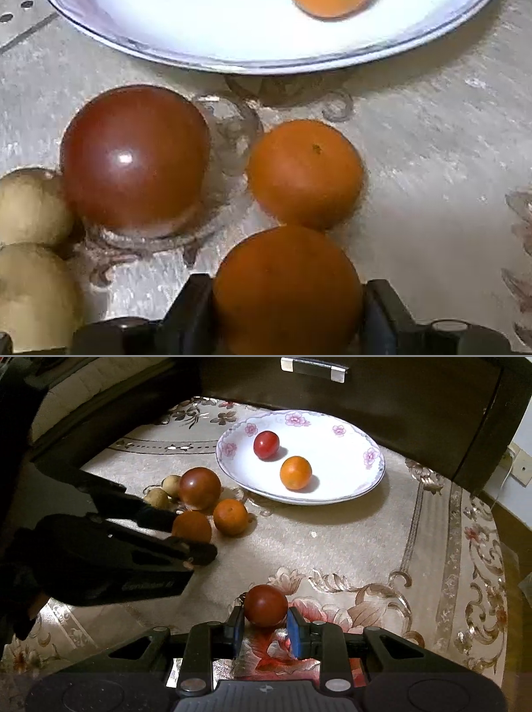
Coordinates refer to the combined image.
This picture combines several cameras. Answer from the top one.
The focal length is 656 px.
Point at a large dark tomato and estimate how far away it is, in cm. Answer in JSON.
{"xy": [136, 159], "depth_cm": 16.0}
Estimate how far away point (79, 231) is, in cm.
18.3
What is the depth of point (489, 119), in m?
0.208
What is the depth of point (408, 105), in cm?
21.2
